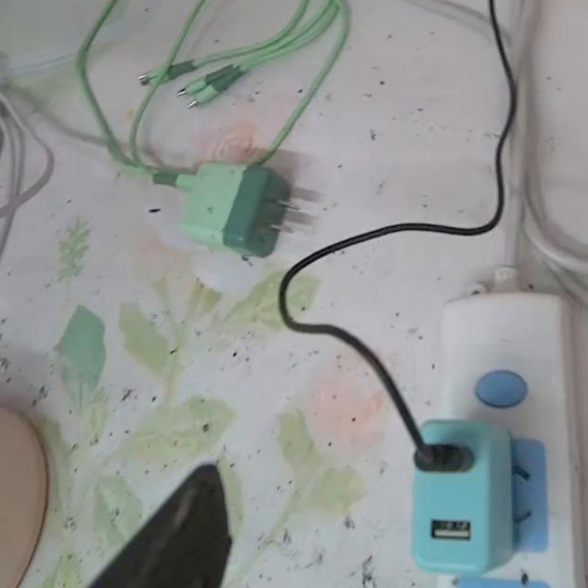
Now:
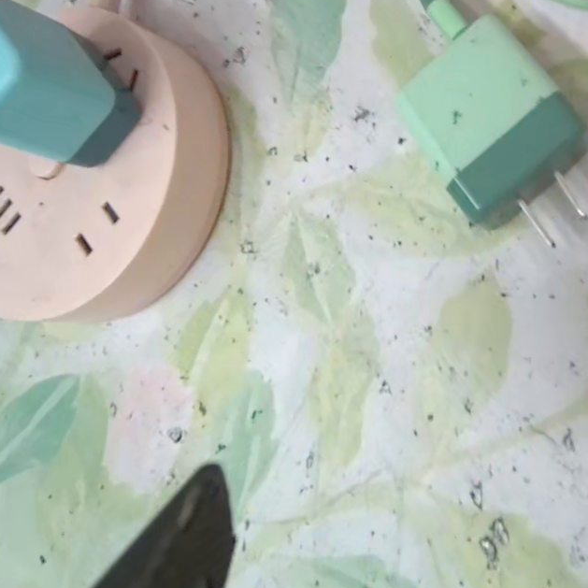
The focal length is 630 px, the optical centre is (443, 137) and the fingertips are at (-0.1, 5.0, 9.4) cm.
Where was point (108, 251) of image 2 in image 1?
out of view
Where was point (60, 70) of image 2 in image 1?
out of view
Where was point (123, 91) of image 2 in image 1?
out of view
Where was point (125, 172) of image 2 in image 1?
out of view
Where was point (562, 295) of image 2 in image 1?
[263, 447]
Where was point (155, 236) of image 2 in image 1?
out of view
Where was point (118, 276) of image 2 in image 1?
out of view
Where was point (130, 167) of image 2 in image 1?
out of view
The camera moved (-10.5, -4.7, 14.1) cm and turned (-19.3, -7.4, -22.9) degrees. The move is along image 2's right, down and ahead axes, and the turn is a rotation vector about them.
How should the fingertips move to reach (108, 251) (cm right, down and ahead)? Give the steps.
Match in image 1: out of view, so can't triangulate
Depth by eye ≈ 19.7 cm
Right of the camera ≈ -10.5 cm
Down from the camera ≈ 3.3 cm
Offset = (right, down, depth) − fingertips = (-10.5, 3.3, 19.7) − (-0.1, 5.0, 9.4) = (-10.4, -1.7, 10.3) cm
If I closed now, would that point be between the fingertips? no
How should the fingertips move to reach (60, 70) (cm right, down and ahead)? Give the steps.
Match in image 1: out of view, so can't triangulate
Depth by eye ≈ 17.8 cm
Right of the camera = (x − centre x) × depth / focal length = (60 − 443) × 17.8 / 630 = -10.8 cm
Down from the camera = (y − centre y) × depth / focal length = (70 − 137) × 17.8 / 630 = -1.9 cm
Offset = (right, down, depth) − fingertips = (-10.8, -1.9, 17.8) − (-0.1, 5.0, 9.4) = (-10.7, -6.9, 8.4) cm
If I closed now, would that point be between the fingertips? no
